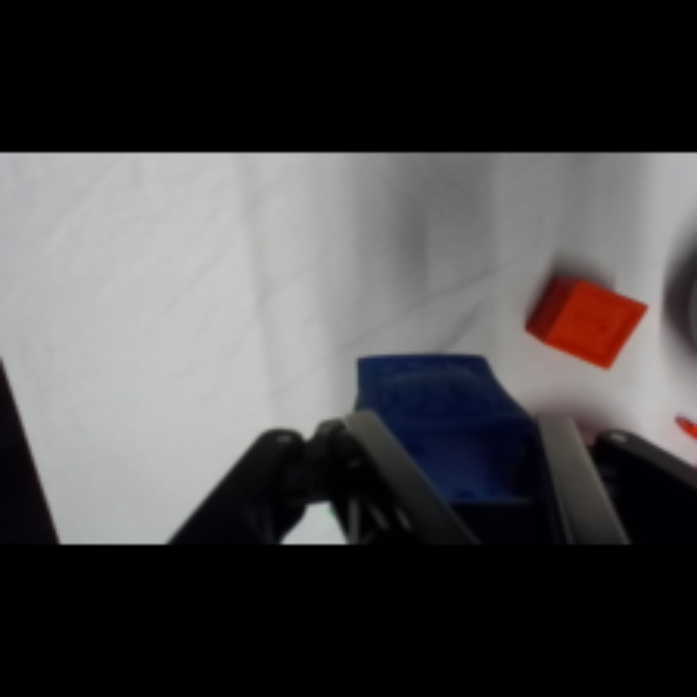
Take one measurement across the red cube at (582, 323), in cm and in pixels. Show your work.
Real span: about 5.3 cm
Endpoints: (569, 351), (601, 287)
Span in pixels = sqrt((601 - 569)^2 + (351 - 287)^2) = 72 px
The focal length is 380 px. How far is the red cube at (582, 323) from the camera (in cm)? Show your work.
Depth = focal length * real span / span in pixels = 380 * 5.3 / 72 = 28.0 cm
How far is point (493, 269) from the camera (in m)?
0.340
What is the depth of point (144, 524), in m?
0.459
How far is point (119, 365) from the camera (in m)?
0.413
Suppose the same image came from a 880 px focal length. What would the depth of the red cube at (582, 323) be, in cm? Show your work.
Depth = focal length * real span / span in pixels = 880 * 5.3 / 72 = 64.8 cm
